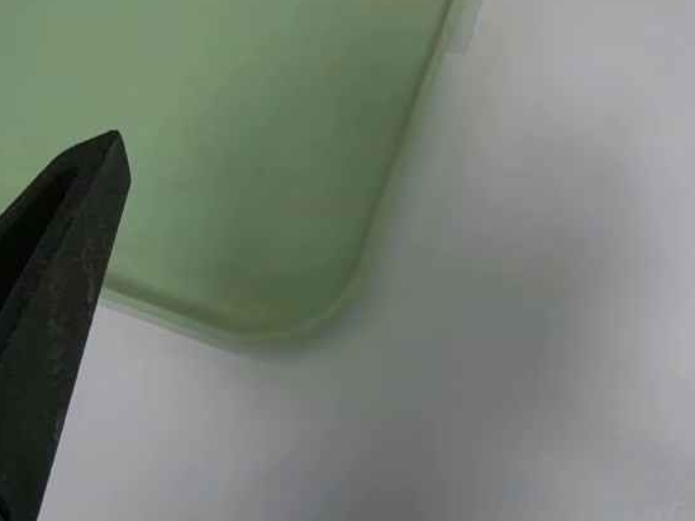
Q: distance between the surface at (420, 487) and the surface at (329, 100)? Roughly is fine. about 0.12 m
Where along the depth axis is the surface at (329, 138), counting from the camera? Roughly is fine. about 0.26 m
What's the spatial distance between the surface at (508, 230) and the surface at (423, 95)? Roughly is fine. about 0.05 m
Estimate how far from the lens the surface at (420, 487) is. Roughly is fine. about 0.24 m
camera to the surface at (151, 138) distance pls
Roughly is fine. about 0.27 m
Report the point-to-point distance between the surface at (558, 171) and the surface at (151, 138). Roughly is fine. about 0.13 m
